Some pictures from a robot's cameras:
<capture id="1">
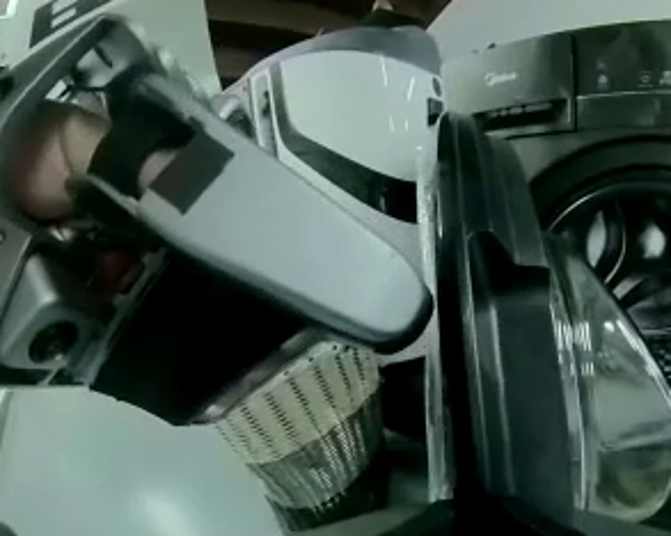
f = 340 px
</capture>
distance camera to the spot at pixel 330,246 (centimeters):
8.7
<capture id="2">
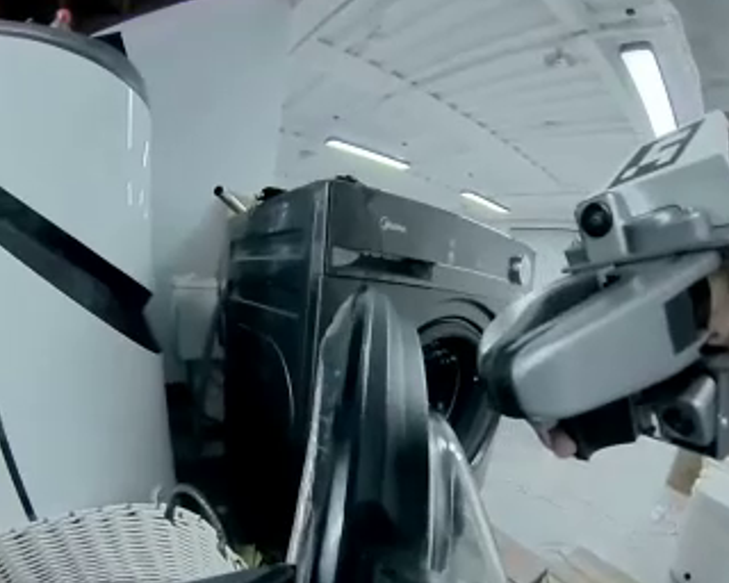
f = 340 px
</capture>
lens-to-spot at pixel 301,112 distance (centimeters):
382.2
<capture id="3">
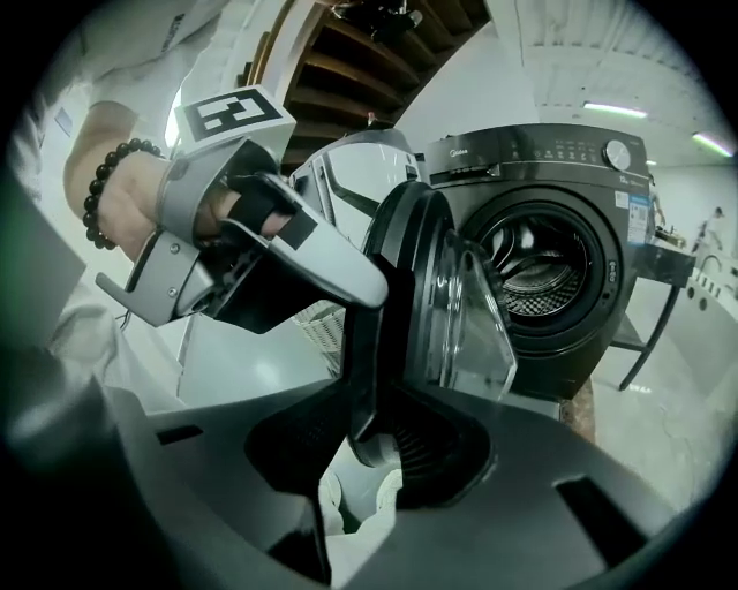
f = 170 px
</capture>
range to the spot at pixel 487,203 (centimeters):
35.9
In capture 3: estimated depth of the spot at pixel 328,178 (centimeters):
71.6
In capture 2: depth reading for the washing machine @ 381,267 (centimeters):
53.3
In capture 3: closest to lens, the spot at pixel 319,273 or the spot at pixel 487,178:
spot at pixel 319,273
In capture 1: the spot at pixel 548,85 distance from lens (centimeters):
36.7
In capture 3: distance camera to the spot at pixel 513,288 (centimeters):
74.5
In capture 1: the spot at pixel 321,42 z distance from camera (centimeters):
80.1
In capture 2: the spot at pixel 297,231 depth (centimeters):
53.9
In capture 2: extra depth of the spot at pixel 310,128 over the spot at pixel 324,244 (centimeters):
370.5
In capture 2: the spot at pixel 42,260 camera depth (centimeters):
31.3
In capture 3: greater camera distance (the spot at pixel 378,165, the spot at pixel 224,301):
spot at pixel 378,165
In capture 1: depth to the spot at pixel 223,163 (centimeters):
8.8
